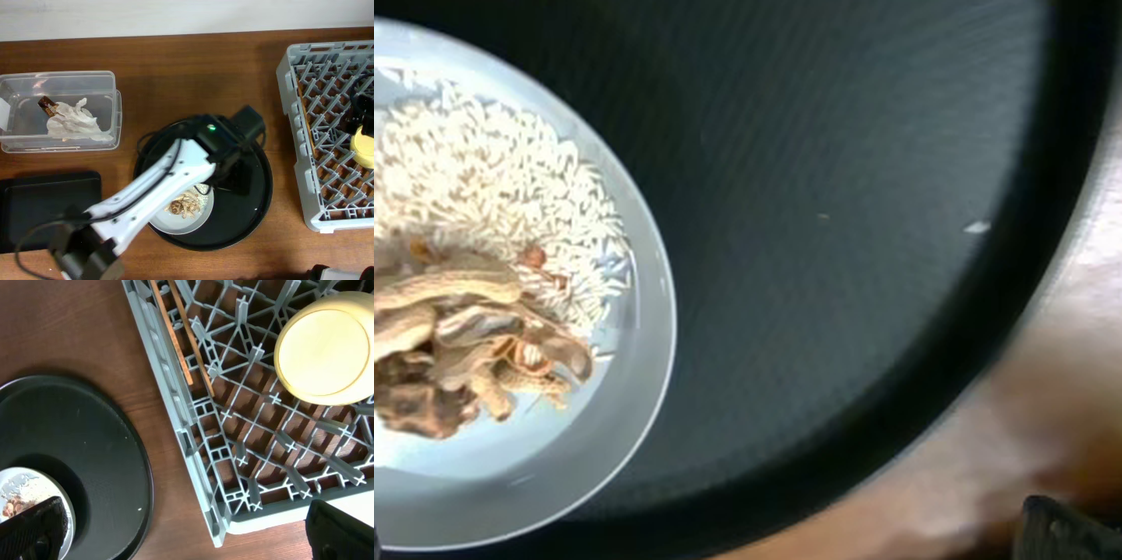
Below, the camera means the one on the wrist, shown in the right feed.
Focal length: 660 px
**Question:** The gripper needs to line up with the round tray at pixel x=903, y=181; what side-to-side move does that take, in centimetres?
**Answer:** right 7.1 cm

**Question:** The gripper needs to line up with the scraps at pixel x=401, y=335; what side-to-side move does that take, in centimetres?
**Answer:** left 9.4 cm

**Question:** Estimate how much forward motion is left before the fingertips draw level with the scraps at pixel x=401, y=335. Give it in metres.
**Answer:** approx. 0.109 m

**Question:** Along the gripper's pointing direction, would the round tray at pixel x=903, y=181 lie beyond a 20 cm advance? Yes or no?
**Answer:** no

